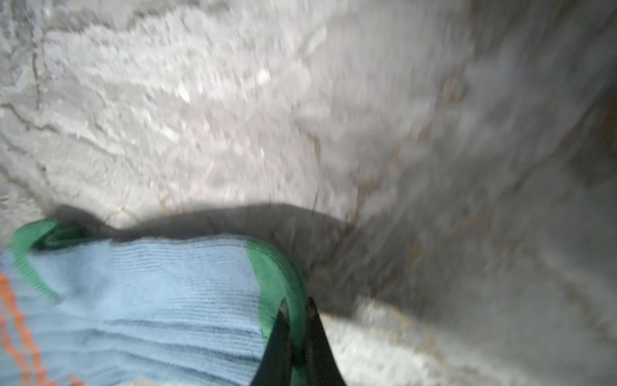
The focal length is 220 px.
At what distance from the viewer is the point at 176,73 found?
0.104 metres

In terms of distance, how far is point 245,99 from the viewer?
99 mm

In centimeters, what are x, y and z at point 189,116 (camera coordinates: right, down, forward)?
(-5.3, -3.3, 10.6)

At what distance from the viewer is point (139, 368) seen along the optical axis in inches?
5.20

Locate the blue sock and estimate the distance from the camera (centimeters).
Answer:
(150,300), 12.1 centimeters

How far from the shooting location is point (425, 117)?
8.5 cm

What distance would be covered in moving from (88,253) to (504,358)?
0.694ft

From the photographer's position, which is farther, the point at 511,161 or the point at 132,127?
the point at 132,127

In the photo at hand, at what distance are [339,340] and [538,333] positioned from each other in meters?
0.082

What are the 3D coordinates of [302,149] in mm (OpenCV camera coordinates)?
(2, -16, 97)

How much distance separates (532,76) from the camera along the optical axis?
76mm

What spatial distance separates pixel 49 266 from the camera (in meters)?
0.125

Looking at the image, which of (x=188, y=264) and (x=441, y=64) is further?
(x=188, y=264)

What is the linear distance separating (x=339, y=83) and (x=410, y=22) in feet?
0.104

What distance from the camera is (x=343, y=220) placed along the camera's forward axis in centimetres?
9.8

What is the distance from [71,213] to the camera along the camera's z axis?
5.19 inches

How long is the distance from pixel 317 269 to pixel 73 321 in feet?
0.532

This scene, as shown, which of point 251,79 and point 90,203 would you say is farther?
point 90,203
